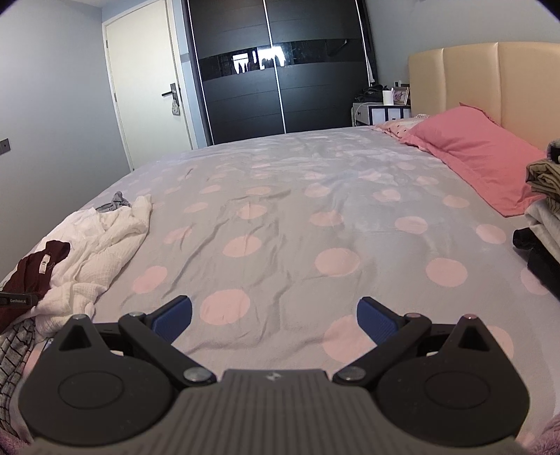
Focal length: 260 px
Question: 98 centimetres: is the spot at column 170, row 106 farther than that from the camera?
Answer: Yes.

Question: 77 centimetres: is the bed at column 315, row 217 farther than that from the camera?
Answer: No.

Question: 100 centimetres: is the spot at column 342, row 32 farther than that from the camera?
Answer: Yes.

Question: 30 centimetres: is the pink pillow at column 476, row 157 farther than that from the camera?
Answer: Yes.

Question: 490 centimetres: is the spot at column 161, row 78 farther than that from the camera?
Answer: No.

